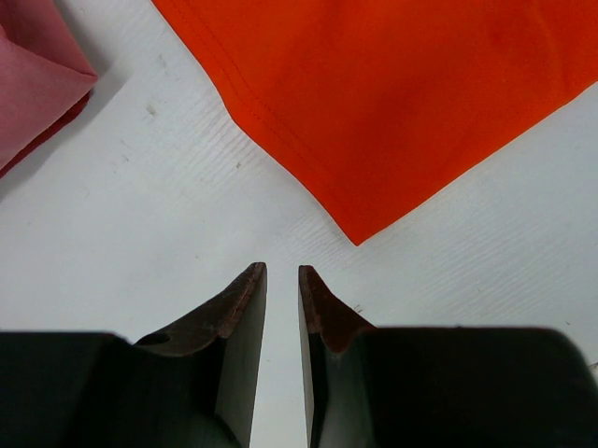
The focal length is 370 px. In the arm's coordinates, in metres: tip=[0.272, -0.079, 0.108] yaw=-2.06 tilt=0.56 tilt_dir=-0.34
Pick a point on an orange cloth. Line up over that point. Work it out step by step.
Orange cloth: at (378, 98)
Where the gripper would land: (300, 209)
Error right in the picture ≈ 0.044 m
Error up in the picture ≈ 0.069 m
Picture right, in the arm's axes = (cos(yaw), sin(yaw)) = (cos(-2.06), sin(-2.06)) = (-0.470, -0.883)
Picture up, in the arm's axes = (-sin(yaw), cos(yaw)) = (0.883, -0.470)
Move = error right * picture right + error up * picture up = 0.044 * (-0.470, -0.883) + 0.069 * (0.883, -0.470) = (0.040, -0.071) m
Goal = tip + move = (0.272, -0.079) + (0.040, -0.071) = (0.312, -0.150) m
Distance to move = sqrt(0.040^2 + (-0.071)^2) = 0.081 m
Lined up to begin with (within 0.02 m)? 0.081 >= 0.02, so no
